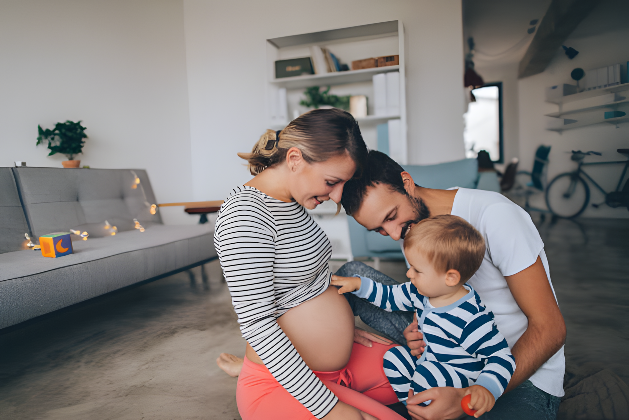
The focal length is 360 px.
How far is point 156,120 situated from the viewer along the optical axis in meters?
3.88

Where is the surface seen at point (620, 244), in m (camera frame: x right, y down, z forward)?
(2.95, 0.33, 3.45)

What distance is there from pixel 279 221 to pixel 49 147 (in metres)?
2.72

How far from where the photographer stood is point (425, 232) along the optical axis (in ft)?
2.60

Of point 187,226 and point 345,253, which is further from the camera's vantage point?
point 345,253

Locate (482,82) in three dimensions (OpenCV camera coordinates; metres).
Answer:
(3.39, -2.58, 7.24)

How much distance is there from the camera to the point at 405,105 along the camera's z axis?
3162 mm

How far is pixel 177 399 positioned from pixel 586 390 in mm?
1357

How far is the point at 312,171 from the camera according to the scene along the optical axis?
2.52 feet

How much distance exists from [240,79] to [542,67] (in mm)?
4950

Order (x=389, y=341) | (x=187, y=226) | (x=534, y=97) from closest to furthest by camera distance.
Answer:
1. (x=389, y=341)
2. (x=187, y=226)
3. (x=534, y=97)

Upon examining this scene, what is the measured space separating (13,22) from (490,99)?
7.79 metres

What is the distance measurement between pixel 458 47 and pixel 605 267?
7.22ft

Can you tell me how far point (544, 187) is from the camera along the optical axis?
5.57 metres

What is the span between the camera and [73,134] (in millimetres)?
2699

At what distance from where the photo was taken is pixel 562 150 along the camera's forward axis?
16.4ft

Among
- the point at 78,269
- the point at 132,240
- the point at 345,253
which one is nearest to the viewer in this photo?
the point at 78,269

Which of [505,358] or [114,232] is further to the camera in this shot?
[114,232]

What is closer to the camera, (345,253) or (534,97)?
(345,253)

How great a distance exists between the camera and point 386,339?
115cm

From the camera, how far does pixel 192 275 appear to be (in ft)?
9.73

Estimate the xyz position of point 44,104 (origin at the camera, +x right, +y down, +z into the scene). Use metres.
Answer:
(-2.08, -0.81, 2.75)

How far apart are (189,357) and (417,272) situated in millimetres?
1153
